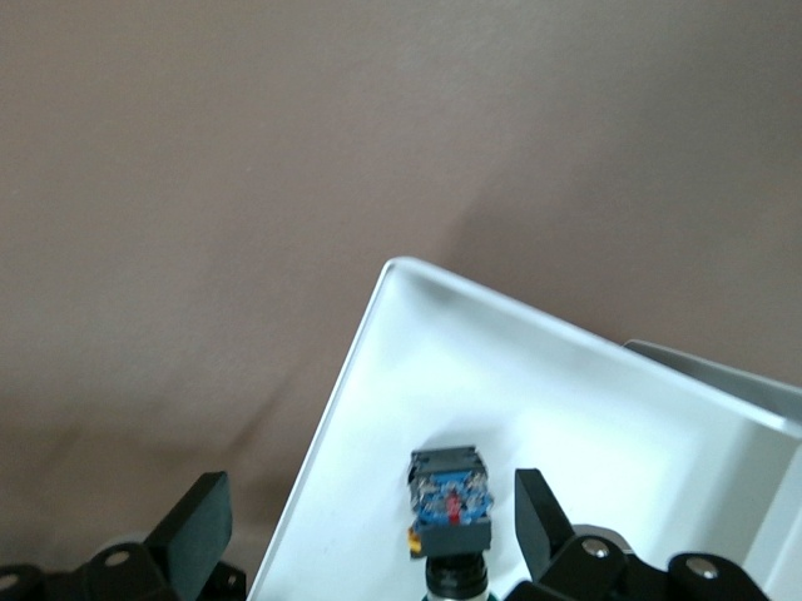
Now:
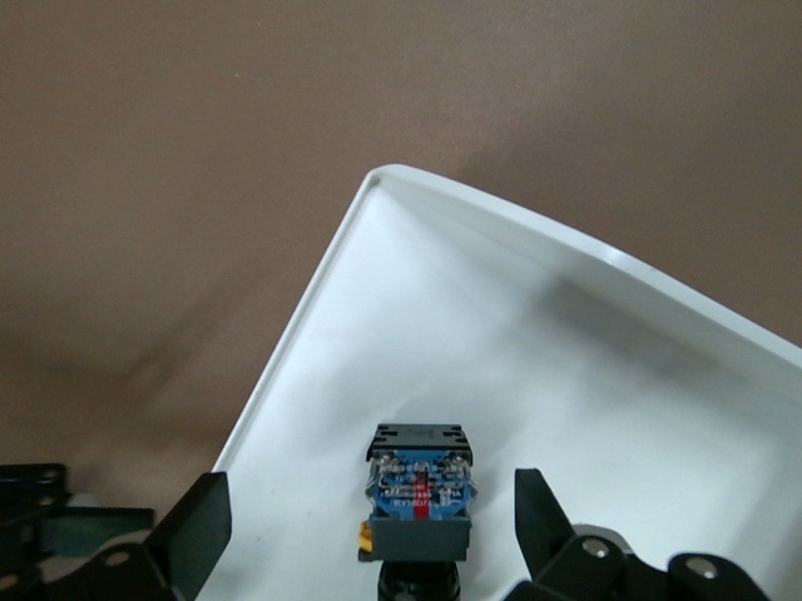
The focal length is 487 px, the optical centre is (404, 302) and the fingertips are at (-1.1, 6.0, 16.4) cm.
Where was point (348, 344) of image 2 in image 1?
[383, 393]
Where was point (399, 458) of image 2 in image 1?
[434, 481]
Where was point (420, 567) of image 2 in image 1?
[456, 558]
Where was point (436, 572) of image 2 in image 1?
[469, 560]
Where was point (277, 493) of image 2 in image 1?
[338, 515]
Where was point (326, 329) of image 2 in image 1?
[364, 383]
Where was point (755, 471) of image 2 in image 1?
[684, 453]
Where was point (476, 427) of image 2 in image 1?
[488, 447]
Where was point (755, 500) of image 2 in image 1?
[682, 474]
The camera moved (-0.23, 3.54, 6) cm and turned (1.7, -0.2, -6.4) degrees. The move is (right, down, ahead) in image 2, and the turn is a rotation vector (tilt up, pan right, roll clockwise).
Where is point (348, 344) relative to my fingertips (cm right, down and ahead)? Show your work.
Match in image 1: (383, 393)
Lens distortion: small
With the camera's turn undone = (383, 393) rotated by (-1.7, 0.2, 6.4) degrees = (374, 405)
Shift in y = 405 − 344 = 61 px
Pixels from centre = 405 − 302 = 103 px
Depth = (focal length × move down − pixels from centre × move ahead) / shift = (487 × 3.54 − 103 × 6) / 61 = (1723.98 − 618) / 61 = 1105.98 / 61 = 18.1 cm
Right of the camera = (x − centre x) × depth / focal length = (348 − 404) × 18.1 / 487 = -2.1 cm
Down from the camera = (y − centre y) × depth / focal length = (344 − 302) × 18.1 / 487 = 1.6 cm
From the fingertips = (right, down, depth) − fingertips = (-2.1, 1.6, 18.1) − (-1.1, 6.0, 16.4) = (-1.0, -4.4, 1.7) cm
Between the fingers? no
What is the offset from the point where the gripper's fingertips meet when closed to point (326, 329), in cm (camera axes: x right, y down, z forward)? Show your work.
Match in image 1: (364, 383)
Lens distortion: small
With the camera's turn undone = (364, 383) rotated by (-1.7, 0.2, 6.4) degrees = (356, 393)
Shift in y = 393 − 329 = 64 px
Pixels from centre = 393 − 302 = 91 px
Depth = (focal length × move down − pixels from centre × move ahead) / shift = (487 × 3.54 − 91 × 6) / 64 = (1723.98 − 546) / 64 = 1177.98 / 64 = 18.4 cm
Right of the camera = (x − centre x) × depth / focal length = (326 − 404) × 18.4 / 487 = -2.9 cm
Down from the camera = (y − centre y) × depth / focal length = (329 − 302) × 18.4 / 487 = 1.0 cm
From the fingertips = (right, down, depth) − fingertips = (-2.9, 1.0, 18.4) − (-1.1, 6.0, 16.4) = (-1.8, -5.0, 2.0) cm
Between the fingers? no
